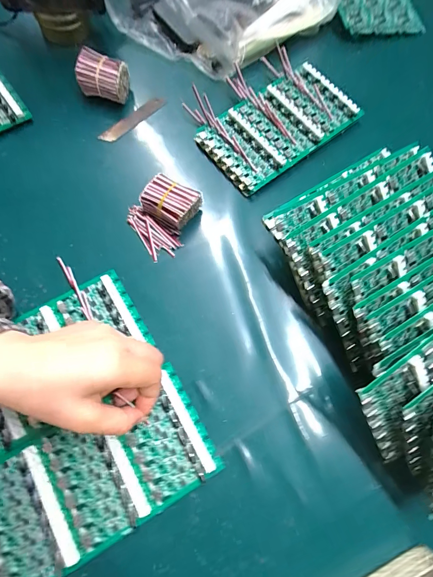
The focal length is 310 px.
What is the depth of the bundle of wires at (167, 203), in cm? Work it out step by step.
Edge pixels: (145, 185), (193, 217)
Real size ≈ 6.1 cm
Size in the image = √((193 − 145)² + (217 − 185)²) = 58 px
Distance from the camera = focal length × real size ÷ size in the image = 310 × 6.1 ÷ 58 = 32.6 cm
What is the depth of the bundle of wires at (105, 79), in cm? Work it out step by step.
Edge pixels: (74, 68), (130, 81)
Real size ≈ 6.9 cm
Size in the image = √((130 − 74)² + (81 − 68)²) = 57 px
Distance from the camera = focal length × real size ÷ size in the image = 310 × 6.9 ÷ 57 = 37.5 cm
